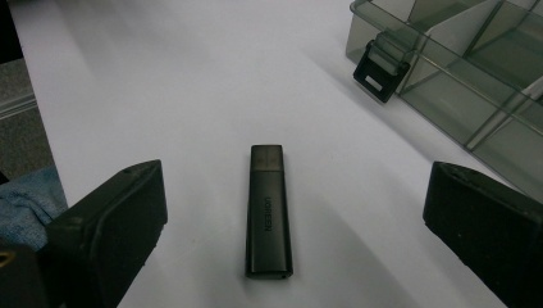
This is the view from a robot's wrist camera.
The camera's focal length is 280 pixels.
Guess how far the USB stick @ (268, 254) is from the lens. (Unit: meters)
0.107
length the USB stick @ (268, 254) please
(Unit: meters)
0.060
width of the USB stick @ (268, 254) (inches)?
0.6
